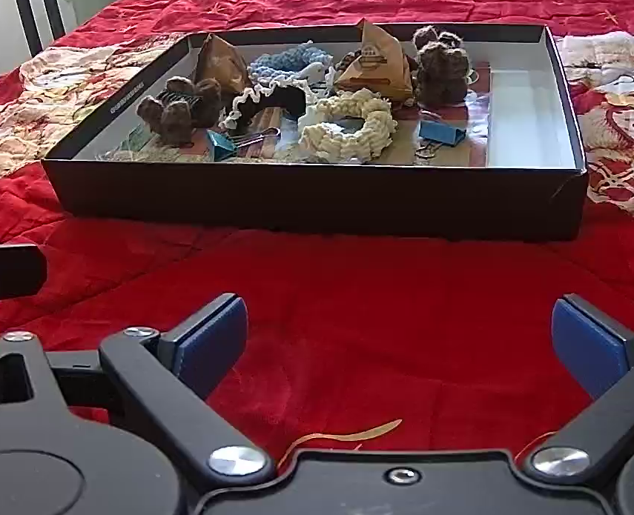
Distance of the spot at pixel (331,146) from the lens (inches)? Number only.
12.5
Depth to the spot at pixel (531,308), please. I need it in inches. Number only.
9.1
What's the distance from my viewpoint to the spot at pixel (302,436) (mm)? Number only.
202
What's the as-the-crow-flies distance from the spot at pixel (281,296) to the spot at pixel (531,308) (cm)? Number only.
11.6
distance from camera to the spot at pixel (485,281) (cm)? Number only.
24.8
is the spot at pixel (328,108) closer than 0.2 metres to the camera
no
